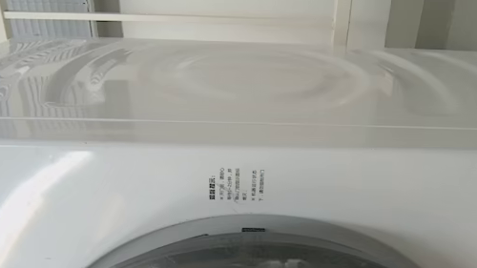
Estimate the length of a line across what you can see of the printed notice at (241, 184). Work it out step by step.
Real size ≈ 4.6 cm
Edge pixels: (207, 184), (265, 184)
Apparent size = 265 - 207 = 58 px
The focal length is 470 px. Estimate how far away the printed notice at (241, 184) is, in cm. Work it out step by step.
Depth = focal length * real size / apparent size = 470 * 4.6 / 58 = 37.3 cm
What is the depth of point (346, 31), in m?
1.046
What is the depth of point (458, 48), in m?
0.923
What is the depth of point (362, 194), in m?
0.373
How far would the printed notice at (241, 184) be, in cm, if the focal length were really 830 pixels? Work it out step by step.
Depth = focal length * real size / apparent size = 830 * 4.6 / 58 = 65.8 cm
